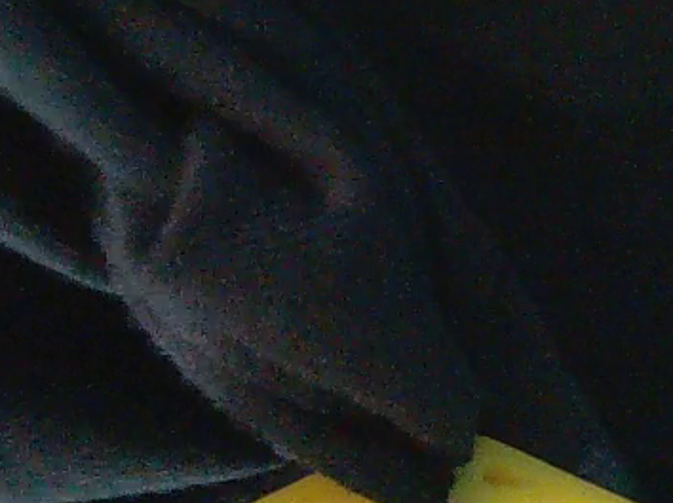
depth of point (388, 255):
0.07 m
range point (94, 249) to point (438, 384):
0.04 m
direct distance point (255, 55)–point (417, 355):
0.03 m
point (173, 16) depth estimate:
0.06 m
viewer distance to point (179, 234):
0.07 m
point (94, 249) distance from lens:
0.08 m
